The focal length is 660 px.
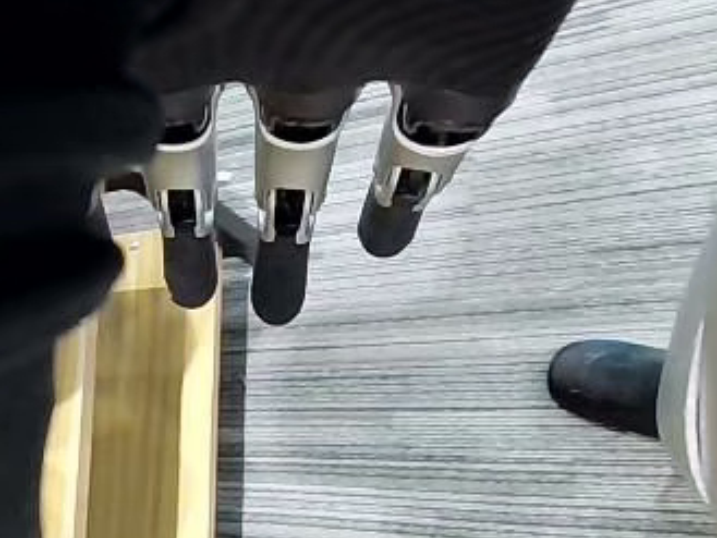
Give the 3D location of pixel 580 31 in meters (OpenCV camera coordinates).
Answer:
(0.184, -0.201, 0.633)

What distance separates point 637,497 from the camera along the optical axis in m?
0.532

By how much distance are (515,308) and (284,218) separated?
0.466 m

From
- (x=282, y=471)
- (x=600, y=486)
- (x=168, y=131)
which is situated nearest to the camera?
(x=168, y=131)

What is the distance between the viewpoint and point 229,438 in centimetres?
63.7

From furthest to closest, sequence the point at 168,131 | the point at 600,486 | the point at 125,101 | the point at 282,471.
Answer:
the point at 282,471 > the point at 600,486 > the point at 168,131 > the point at 125,101

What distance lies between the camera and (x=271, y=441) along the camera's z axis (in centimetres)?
62.4

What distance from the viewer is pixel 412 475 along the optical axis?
0.581 m

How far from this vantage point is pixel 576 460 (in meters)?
0.550

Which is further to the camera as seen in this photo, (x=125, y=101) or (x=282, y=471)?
(x=282, y=471)

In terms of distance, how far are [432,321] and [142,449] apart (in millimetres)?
283

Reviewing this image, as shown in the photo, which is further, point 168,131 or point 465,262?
point 465,262

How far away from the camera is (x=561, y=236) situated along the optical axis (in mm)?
595

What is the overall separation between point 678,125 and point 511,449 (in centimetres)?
29.1

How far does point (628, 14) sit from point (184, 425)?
0.514 m

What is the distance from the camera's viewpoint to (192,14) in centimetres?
6.1

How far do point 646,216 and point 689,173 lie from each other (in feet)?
0.146

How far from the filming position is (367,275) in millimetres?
635

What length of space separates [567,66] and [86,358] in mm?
476

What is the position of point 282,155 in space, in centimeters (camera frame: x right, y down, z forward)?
(-1.5, -2.2, 12.7)

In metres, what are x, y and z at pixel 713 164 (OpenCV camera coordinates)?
(0.269, -0.078, 0.578)

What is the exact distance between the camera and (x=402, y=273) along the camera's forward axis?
626mm

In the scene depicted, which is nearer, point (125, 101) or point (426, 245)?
point (125, 101)
